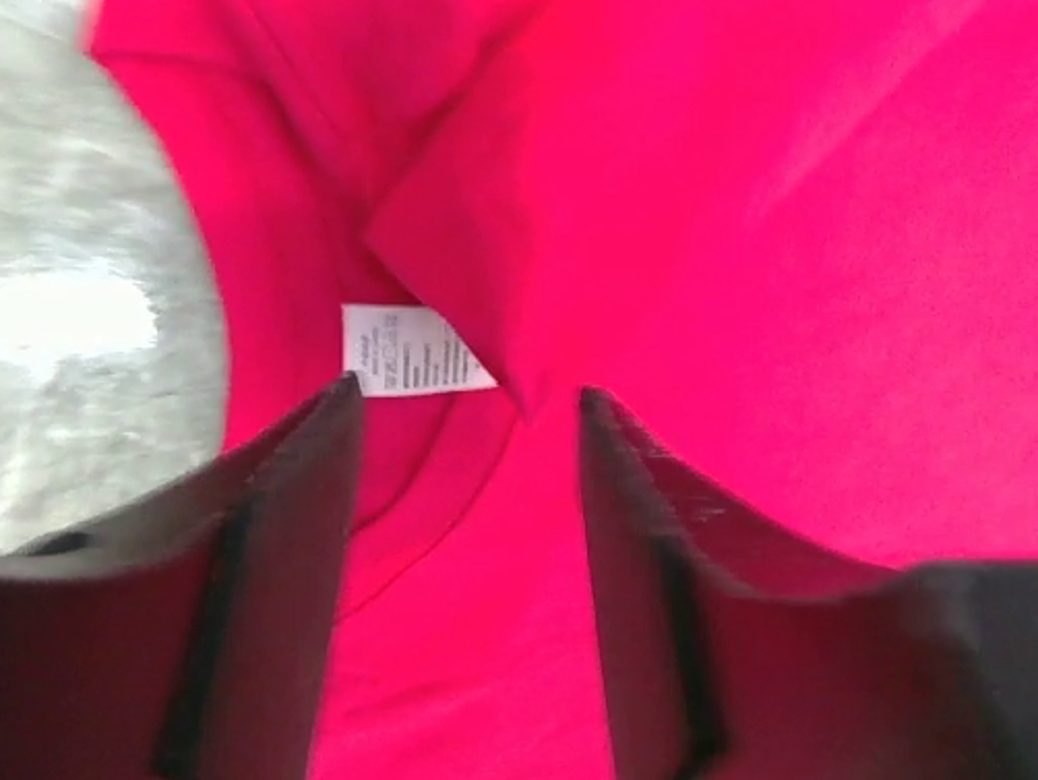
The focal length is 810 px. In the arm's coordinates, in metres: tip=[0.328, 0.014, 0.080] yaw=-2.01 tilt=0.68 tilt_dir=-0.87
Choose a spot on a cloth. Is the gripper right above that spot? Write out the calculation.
Cloth: pixel (749, 114)
Spot straight below the gripper: (400, 307)
Offset right in the picture ≈ 0.094 m
Offset up in the picture ≈ 0.049 m
Picture right, in the arm's axes = (cos(yaw), sin(yaw)) = (cos(-2.01), sin(-2.01)) = (-0.425, -0.905)
Picture up, in the arm's axes = (-sin(yaw), cos(yaw)) = (0.905, -0.425)
Move = offset right * picture right + offset up * picture up = 0.094 * (-0.425, -0.905) + 0.049 * (0.905, -0.425) = (0.004, -0.106) m
Target = tip + move = (0.328, 0.014) + (0.004, -0.106) = (0.332, -0.092) m
Length of the move = sqrt(0.004^2 + (-0.106)^2) = 0.106 m
Lined up (within 0.02 m)? 0.106 >= 0.02, so no
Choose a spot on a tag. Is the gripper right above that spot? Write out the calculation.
Tag: pixel (406, 352)
Spot straight below the gripper: (400, 307)
Offset right in the picture ≈ 0.001 m
Offset up in the picture ≈ -0.012 m
Picture right, in the arm's axes = (cos(yaw), sin(yaw)) = (cos(-2.01), sin(-2.01)) = (-0.425, -0.905)
Picture up, in the arm's axes = (-sin(yaw), cos(yaw)) = (0.905, -0.425)
Move = offset right * picture right + offset up * picture up = 0.001 * (-0.425, -0.905) + (-0.012) * (0.905, -0.425) = (-0.011, 0.004) m
Target = tip + move = (0.328, 0.014) + (-0.011, 0.004) = (0.317, 0.018) m
Length of the move = sqrt((-0.011)^2 + 0.004^2) = 0.012 m
Lined up (within 0.02 m)? 0.012 < 0.02, so yes
